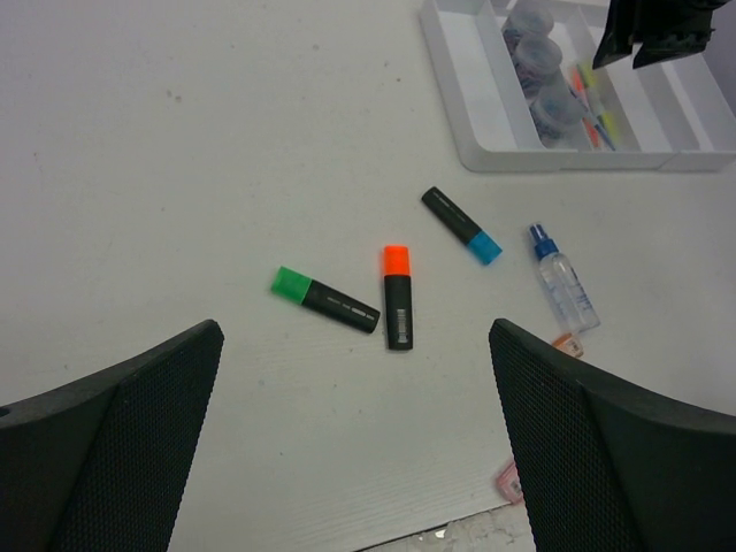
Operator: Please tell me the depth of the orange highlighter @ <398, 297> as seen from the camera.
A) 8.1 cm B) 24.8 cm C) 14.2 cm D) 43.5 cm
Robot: D
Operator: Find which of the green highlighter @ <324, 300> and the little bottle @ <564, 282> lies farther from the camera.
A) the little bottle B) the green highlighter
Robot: A
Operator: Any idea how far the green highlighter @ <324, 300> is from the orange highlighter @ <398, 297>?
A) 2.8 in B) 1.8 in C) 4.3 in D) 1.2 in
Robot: A
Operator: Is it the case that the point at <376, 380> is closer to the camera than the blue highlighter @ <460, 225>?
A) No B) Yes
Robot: B
